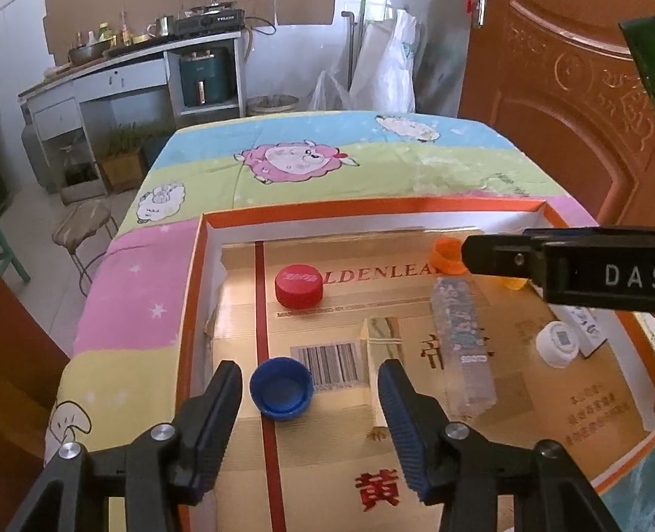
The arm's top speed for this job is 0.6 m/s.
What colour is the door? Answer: The door is reddish brown.
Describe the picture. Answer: Black gripper jaws reach over an orange-rimmed box lid holding coloured caps and small items, on a table with a colourful sheep-print cloth.
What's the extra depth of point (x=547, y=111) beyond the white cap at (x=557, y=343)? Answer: About 41.5 cm.
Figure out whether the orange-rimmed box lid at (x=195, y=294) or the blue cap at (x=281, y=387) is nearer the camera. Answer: The blue cap.
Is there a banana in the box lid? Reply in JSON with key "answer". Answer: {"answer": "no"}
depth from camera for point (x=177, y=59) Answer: About 120.2 cm.
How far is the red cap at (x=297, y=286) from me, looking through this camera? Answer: About 19.5 cm.
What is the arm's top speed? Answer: 0.6 m/s
